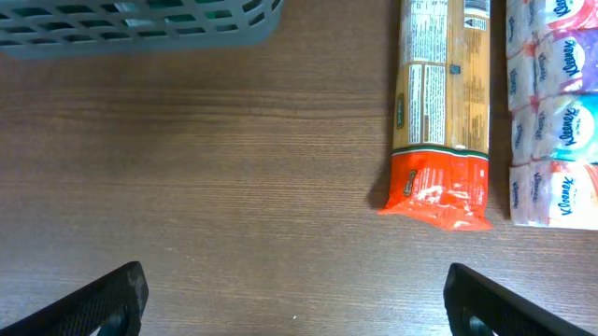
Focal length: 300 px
how far ahead of the gripper tips is the orange pack @ <439, 182> along its axis
(in inches) Roughly is fine. Leave out the unit. Answer: 6
is the orange pack @ <439, 182> on the gripper's right side
Answer yes or no. Answer: yes
what's the in-plane offset to the crinkly bag @ <565, 50> from the tool tip's line
(in inches) Roughly is fine. Leave out the unit. Positive means right and down. Answer: 8, -2
